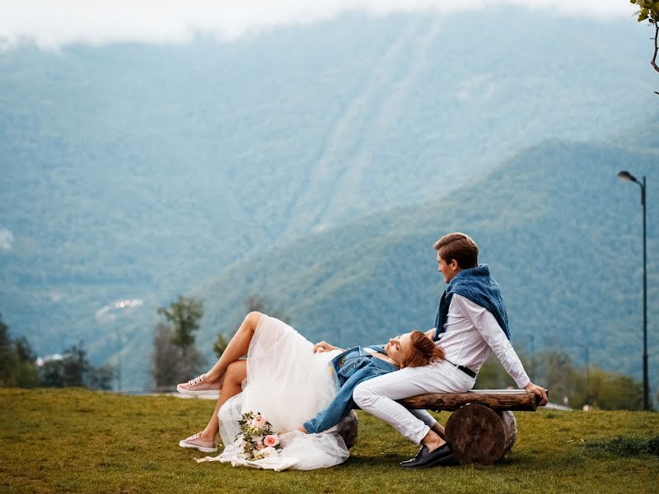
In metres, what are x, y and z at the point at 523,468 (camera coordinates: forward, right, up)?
(7.22, 1.56, -1.78)

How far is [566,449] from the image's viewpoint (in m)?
8.22

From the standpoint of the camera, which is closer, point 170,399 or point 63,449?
point 63,449

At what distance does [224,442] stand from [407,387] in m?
1.93

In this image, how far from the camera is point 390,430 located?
10130 millimetres

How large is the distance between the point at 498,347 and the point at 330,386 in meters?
1.62

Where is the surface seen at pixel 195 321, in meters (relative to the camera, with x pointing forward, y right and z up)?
(66.68, -9.86, -5.50)

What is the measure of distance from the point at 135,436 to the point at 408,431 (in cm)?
368

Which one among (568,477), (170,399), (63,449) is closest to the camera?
(568,477)

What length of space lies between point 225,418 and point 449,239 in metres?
2.66

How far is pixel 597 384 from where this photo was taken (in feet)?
257

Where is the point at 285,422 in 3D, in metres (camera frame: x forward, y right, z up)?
(8.02, -0.39, -1.56)

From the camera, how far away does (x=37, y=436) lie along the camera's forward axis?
9.76 meters

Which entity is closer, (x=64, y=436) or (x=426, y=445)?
(x=426, y=445)

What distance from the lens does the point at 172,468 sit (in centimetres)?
774

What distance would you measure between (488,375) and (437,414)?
214 feet

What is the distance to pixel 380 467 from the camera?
24.9 ft

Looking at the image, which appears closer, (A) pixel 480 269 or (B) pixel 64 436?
(A) pixel 480 269

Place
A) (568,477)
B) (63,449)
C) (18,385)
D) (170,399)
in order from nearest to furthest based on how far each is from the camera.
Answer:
(568,477)
(63,449)
(170,399)
(18,385)

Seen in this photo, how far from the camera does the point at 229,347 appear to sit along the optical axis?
8432mm

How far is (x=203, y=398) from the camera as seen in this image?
15172 millimetres

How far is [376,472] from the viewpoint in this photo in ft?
24.1

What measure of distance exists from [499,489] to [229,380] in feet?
9.99
